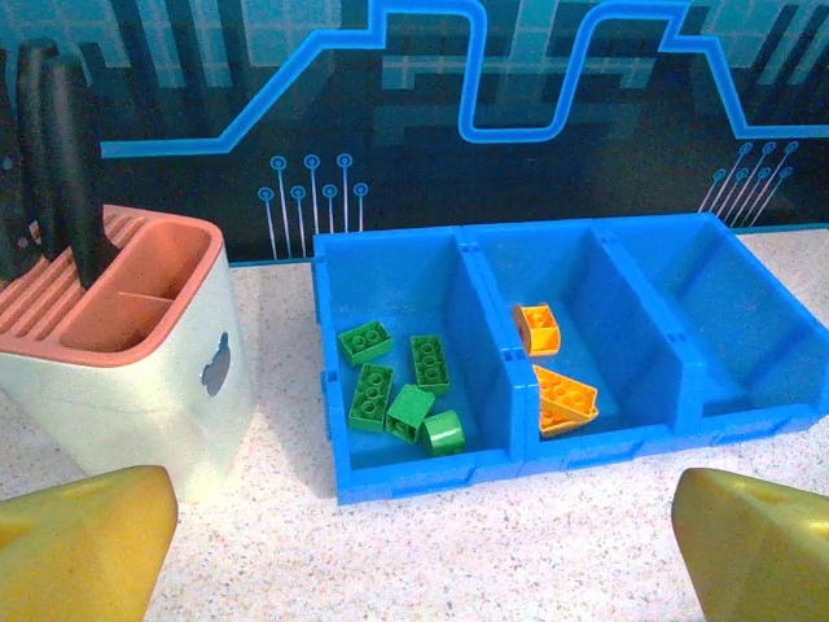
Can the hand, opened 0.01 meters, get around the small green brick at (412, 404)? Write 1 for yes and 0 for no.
0
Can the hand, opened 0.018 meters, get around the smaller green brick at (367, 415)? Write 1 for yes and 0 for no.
0
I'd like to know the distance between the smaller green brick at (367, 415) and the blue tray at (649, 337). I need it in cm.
About 26.9 centimeters.
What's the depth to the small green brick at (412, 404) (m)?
About 0.463 meters.
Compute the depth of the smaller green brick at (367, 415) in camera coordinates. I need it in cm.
About 46.7 centimeters.
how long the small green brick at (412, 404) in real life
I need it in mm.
About 47 millimeters.
